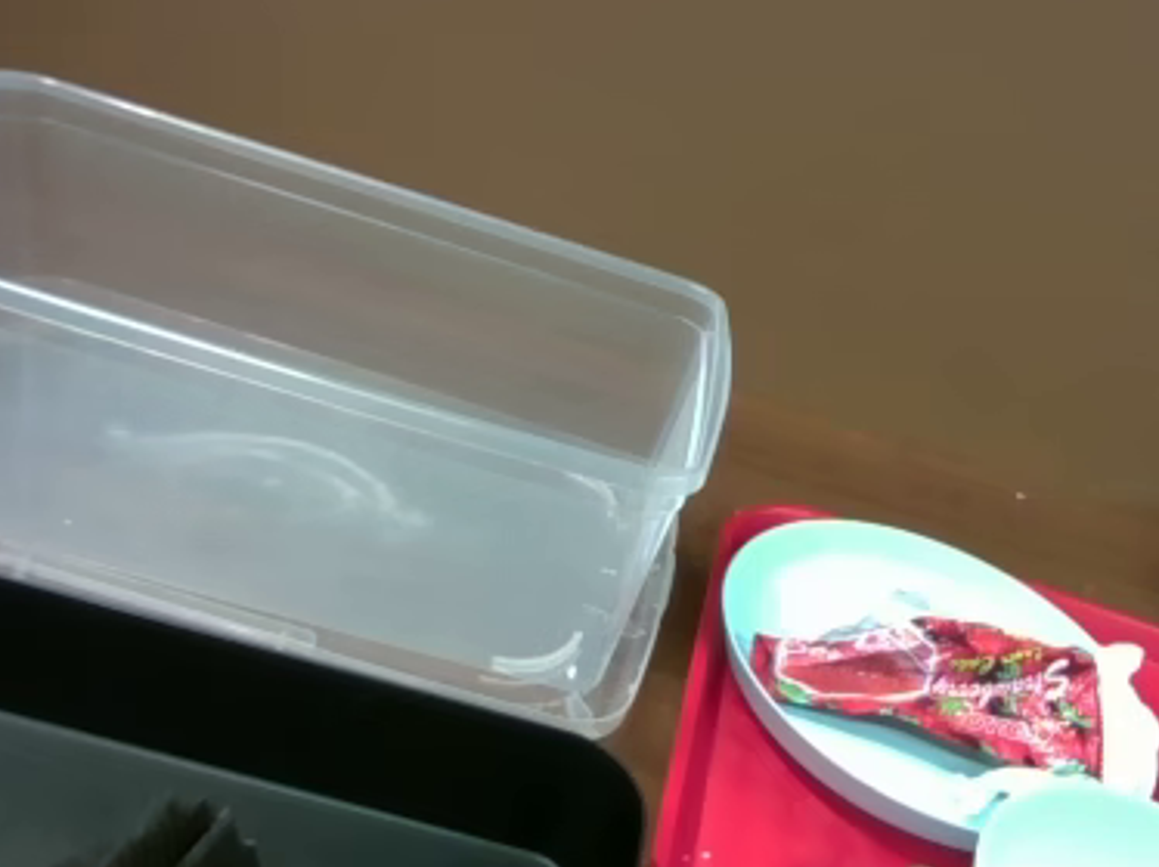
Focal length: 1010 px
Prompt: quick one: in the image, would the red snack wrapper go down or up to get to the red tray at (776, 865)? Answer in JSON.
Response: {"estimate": "down"}

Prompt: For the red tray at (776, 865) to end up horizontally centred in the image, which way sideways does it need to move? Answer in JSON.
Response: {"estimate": "left"}

